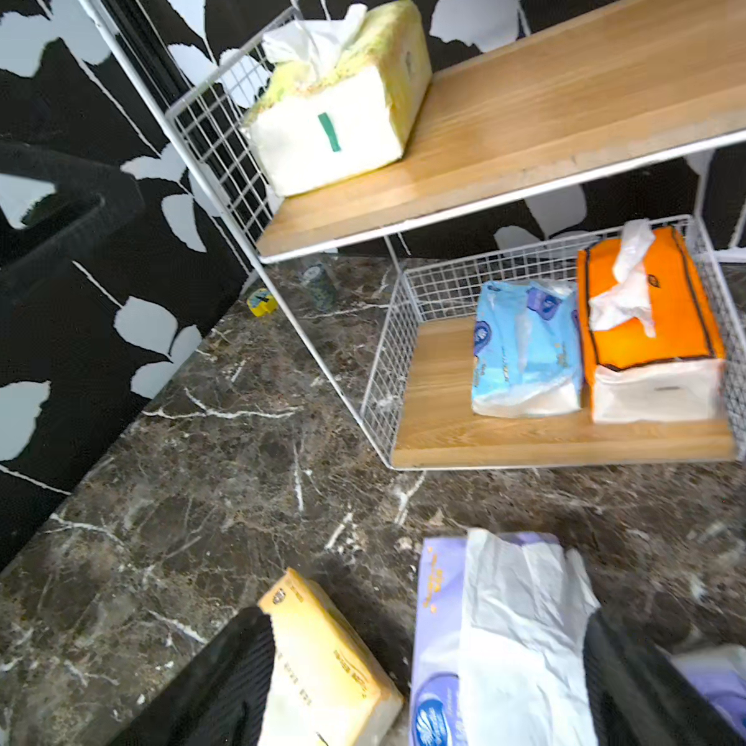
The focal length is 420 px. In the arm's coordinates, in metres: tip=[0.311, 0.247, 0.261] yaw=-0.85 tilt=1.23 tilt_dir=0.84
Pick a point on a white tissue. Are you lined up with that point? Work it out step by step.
White tissue: pixel (529, 602)
Where the gripper would land if lowered straight down: (526, 722)
Gap right in the image ≈ 0.011 m
Gap up in the image ≈ 0.052 m
Image right, in the arm's axes = (cos(yaw), sin(yaw)) = (cos(-0.85), sin(-0.85)) = (0.660, -0.751)
Image up, in the arm's axes = (-sin(yaw), cos(yaw)) = (0.751, 0.660)
Move = gap right × image right + gap up × image up = 0.011 × (0.660, -0.751) + 0.052 × (0.751, 0.660) = (0.046, 0.026) m
New position = tip + move = (0.311, 0.247) + (0.046, 0.026) = (0.357, 0.273) m
Distance to move = √(0.046² + 0.026²) = 0.053 m
Lined up (within 0.02 m)? 0.053 ≥ 0.02, so no
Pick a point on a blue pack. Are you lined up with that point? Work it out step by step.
Blue pack: pixel (525, 327)
Where the gripper would land if lowered straight down: (526, 722)
Gap right in the image ≈ 0.042 m
Gap up in the image ≈ 0.276 m
Image right, in the arm's axes = (cos(yaw), sin(yaw)) = (cos(-0.85), sin(-0.85)) = (0.660, -0.751)
Image up, in the arm's axes = (-sin(yaw), cos(yaw)) = (0.751, 0.660)
Move = gap right × image right + gap up × image up = 0.042 × (0.660, -0.751) + 0.276 × (0.751, 0.660) = (0.235, 0.151) m
New position = tip + move = (0.311, 0.247) + (0.235, 0.151) = (0.546, 0.398) m
Distance to move = √(0.235² + 0.151²) = 0.279 m
Lined up (within 0.02 m)? 0.279 ≥ 0.02, so no
